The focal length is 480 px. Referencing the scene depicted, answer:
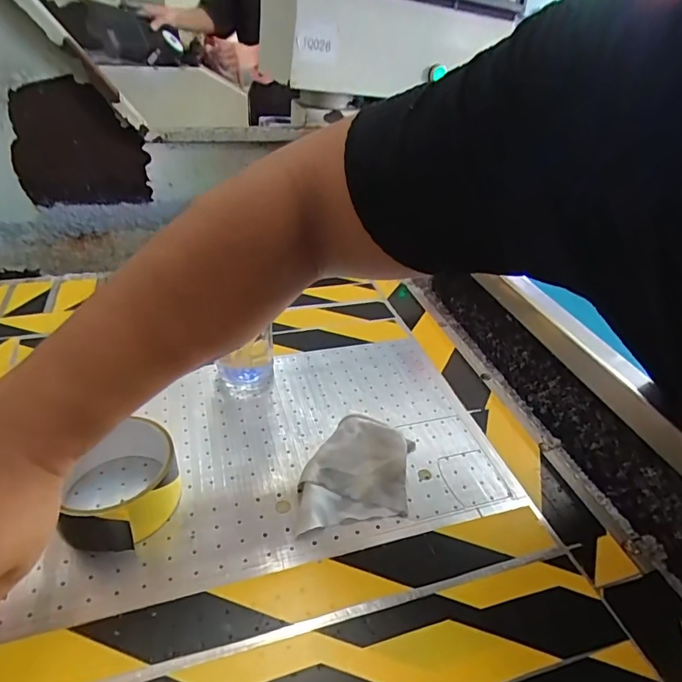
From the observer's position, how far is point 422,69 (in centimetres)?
79.3

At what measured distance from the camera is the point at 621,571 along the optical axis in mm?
338

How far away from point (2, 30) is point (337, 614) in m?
0.800

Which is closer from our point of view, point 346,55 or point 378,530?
point 378,530

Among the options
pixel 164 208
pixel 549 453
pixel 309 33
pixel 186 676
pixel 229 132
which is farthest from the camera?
pixel 164 208

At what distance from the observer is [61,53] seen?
64.9cm

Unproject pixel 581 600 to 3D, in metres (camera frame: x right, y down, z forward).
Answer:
(0.159, 0.171, 0.317)

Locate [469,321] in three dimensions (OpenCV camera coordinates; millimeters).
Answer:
(171, -26, 641)

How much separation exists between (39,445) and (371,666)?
221 mm

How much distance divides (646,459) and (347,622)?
28.9 centimetres

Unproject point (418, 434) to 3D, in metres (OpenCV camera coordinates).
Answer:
(0.069, 0.083, 0.427)

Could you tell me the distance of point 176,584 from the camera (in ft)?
1.013

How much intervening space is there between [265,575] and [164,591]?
6.4cm

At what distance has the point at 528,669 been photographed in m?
0.283

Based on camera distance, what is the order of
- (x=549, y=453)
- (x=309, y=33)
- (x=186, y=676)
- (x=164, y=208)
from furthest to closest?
(x=164, y=208)
(x=309, y=33)
(x=549, y=453)
(x=186, y=676)

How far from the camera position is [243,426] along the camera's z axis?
16.61 inches

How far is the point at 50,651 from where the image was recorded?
0.274 meters

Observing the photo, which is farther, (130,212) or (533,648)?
(130,212)

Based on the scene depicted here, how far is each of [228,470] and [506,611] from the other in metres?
0.222

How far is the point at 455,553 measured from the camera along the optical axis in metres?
0.339

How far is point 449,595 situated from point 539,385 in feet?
0.932

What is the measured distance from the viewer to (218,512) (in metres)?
0.354

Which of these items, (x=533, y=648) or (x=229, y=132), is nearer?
(x=533, y=648)
